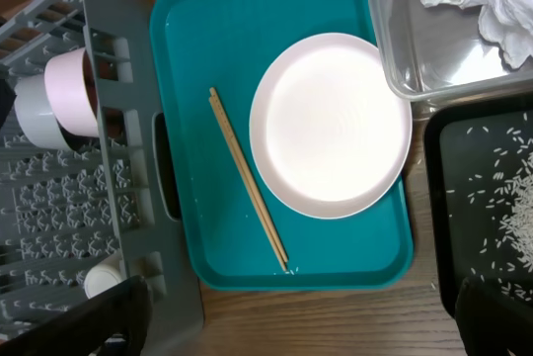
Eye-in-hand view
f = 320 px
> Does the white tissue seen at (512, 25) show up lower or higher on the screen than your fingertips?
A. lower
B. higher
B.
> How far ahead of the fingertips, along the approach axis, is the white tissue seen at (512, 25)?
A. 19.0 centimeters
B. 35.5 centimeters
A.
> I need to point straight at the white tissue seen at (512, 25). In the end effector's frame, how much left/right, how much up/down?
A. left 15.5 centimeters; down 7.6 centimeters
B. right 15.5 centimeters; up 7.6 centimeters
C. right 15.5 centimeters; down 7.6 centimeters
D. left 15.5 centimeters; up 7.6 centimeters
B.
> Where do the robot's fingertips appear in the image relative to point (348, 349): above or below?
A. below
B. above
B.
